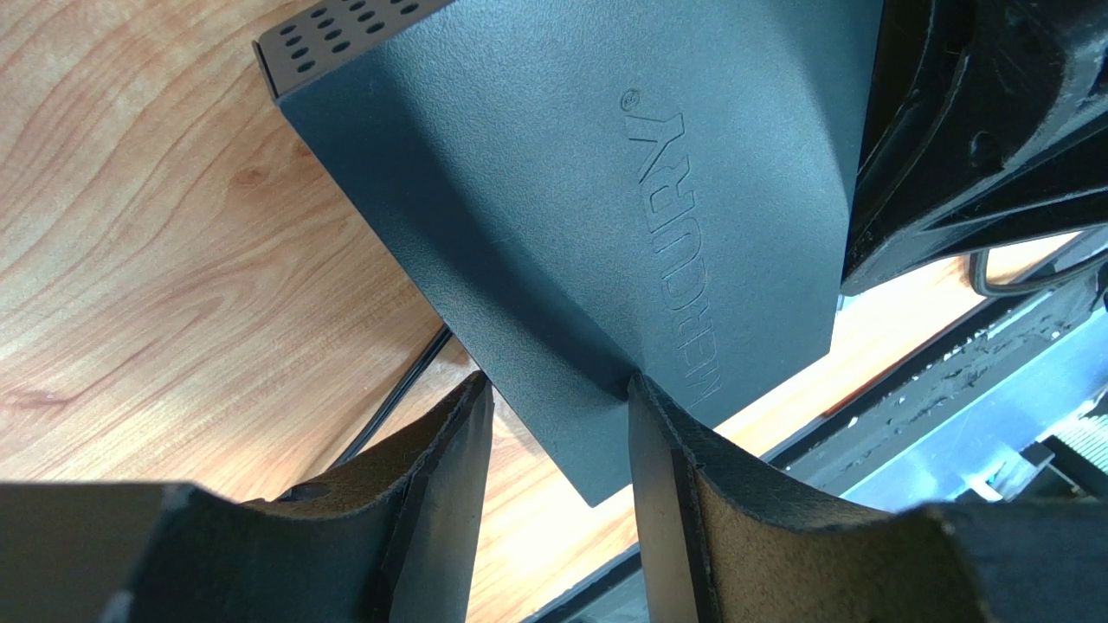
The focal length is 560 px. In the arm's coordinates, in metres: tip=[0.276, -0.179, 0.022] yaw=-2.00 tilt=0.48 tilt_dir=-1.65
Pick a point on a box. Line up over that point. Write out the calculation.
Box: at (557, 415)
Where the gripper would land: (559, 388)
Offset right in the image ≈ -0.005 m
Offset up in the image ≈ -0.002 m
Image right, in the arm's axes = (cos(yaw), sin(yaw)) = (cos(-2.00), sin(-2.00)) = (-0.416, -0.909)
Image up, in the arm's axes = (-sin(yaw), cos(yaw)) = (0.909, -0.416)
Move = offset right × image right + offset up × image up = -0.005 × (-0.416, -0.909) + (-0.002) × (0.909, -0.416) = (0.000, 0.005) m
Target = tip + move = (0.276, -0.179) + (0.000, 0.005) = (0.276, -0.174) m
Distance to move = √(0.000² + 0.005²) = 0.005 m
Already lined up (within 0.02 m)? 0.005 < 0.02, so yes
